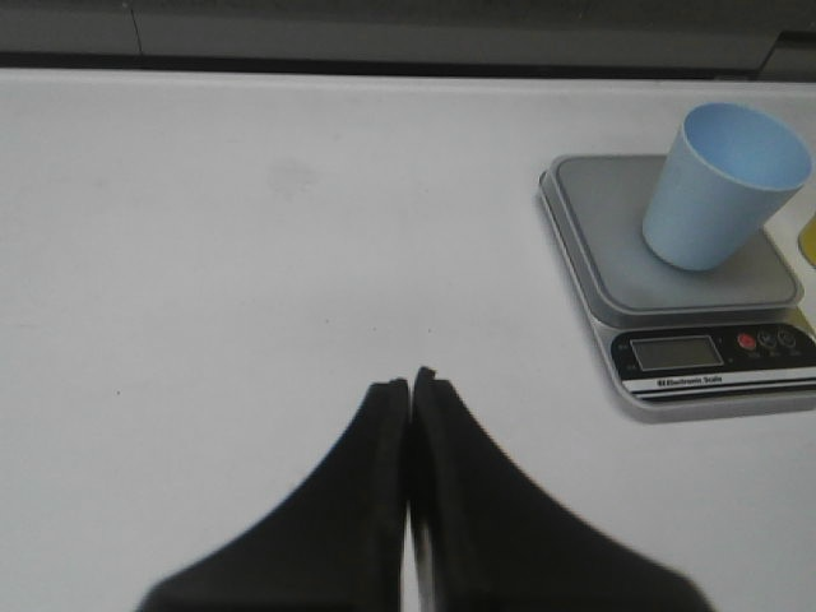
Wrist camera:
Tell me: right or left, which way does the scale at x=715, y=343 have to move to be centred across the width of the photo?

left

Down or up in the picture: which way must the cup go to end up at the scale at x=715, y=343?

down

